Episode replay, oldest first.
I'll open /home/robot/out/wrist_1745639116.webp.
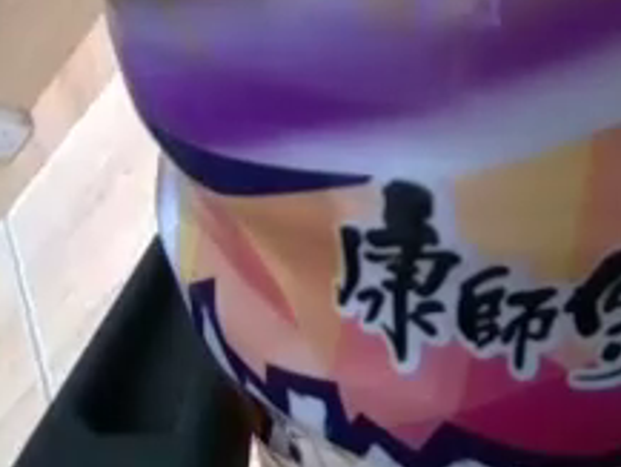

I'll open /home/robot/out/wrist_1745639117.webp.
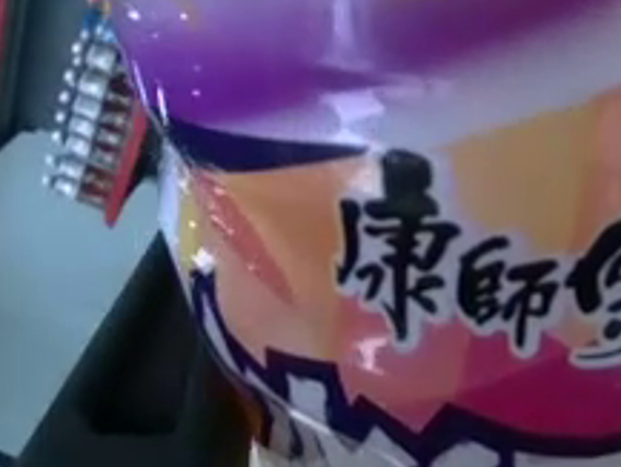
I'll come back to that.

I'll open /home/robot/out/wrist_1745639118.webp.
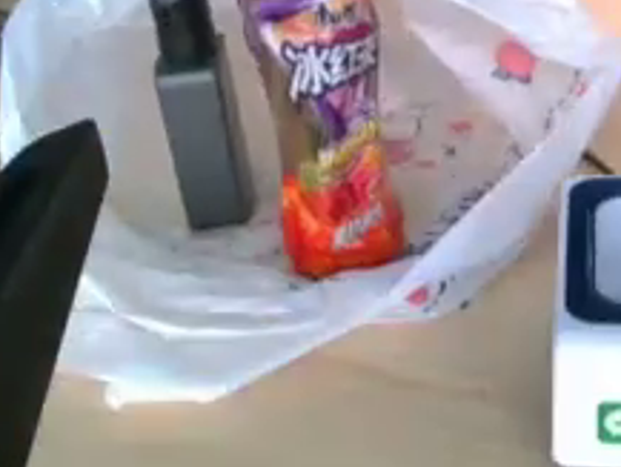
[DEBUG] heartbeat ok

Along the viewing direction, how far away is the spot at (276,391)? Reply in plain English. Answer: Estimated at 425 millimetres.
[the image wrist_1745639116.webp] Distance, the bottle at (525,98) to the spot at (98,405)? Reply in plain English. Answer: Roughly 52 millimetres.
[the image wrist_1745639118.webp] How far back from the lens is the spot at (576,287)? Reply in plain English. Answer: Looks like 352 millimetres.
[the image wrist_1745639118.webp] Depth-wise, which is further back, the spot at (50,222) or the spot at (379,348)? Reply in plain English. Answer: The spot at (379,348), it's more distant.
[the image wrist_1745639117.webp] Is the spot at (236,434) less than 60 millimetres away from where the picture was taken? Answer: no
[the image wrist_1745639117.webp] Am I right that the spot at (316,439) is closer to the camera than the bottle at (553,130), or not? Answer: no
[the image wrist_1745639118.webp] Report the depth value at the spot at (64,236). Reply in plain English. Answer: It's about 111 millimetres away.
